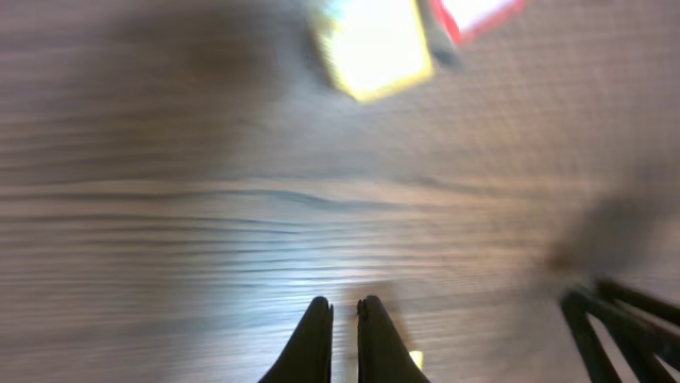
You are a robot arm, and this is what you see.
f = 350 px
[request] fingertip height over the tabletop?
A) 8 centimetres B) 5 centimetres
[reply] A
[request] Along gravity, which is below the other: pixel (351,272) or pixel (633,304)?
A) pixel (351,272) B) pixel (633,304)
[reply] A
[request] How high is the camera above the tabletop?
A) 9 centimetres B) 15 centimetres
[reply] B
